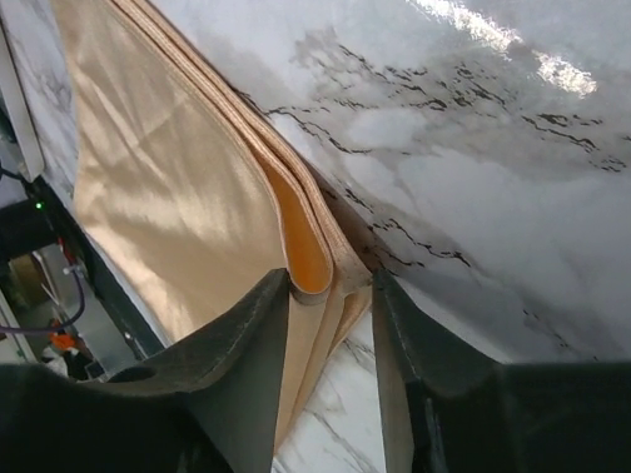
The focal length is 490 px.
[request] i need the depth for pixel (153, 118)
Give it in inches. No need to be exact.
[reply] 10 inches
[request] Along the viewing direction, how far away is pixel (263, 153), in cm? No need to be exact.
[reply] 18 centimetres
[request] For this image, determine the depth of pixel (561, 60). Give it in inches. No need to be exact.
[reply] 3 inches
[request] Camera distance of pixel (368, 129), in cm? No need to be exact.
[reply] 14 centimetres
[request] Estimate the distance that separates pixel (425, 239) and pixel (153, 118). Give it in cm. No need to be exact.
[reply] 16 centimetres
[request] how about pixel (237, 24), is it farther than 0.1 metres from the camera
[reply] yes
